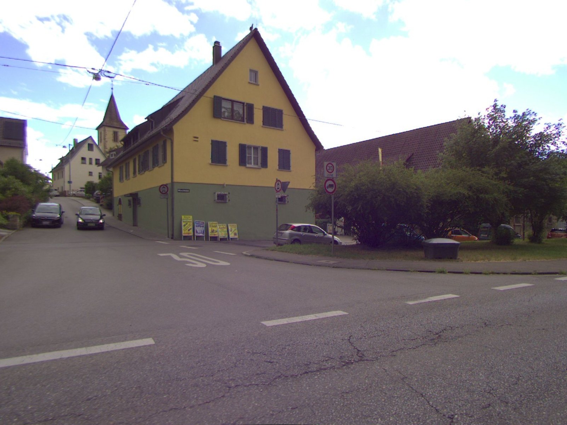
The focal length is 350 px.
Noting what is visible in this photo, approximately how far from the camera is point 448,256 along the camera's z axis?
1235 cm

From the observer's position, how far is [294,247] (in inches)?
591

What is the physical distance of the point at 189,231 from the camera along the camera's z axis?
21067 mm

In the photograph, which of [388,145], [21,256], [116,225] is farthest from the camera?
[388,145]

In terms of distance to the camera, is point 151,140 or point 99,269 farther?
point 151,140

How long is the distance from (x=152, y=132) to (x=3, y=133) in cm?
4301

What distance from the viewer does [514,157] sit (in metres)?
20.9

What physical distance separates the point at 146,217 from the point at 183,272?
18070mm

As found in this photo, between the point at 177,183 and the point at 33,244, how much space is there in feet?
25.8

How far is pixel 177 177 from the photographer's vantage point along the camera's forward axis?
68.5ft

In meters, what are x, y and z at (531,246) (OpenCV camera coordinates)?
(11.92, 1.59, 16.94)

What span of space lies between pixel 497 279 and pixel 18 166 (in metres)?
35.6

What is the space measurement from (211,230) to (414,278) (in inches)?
600

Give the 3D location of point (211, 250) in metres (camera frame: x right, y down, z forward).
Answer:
(-3.06, 1.54, 14.71)

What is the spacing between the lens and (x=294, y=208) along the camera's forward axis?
26.1 metres

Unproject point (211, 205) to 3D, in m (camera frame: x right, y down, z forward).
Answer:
(-4.58, -0.45, 22.17)

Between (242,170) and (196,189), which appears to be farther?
(242,170)

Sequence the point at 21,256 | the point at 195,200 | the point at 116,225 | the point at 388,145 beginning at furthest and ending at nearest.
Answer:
the point at 388,145 > the point at 116,225 > the point at 195,200 > the point at 21,256

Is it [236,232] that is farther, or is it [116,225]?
[116,225]

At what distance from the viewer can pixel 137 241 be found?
18.1 metres

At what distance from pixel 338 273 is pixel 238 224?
14606 millimetres

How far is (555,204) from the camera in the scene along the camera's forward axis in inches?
745

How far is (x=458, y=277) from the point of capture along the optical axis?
9153 mm
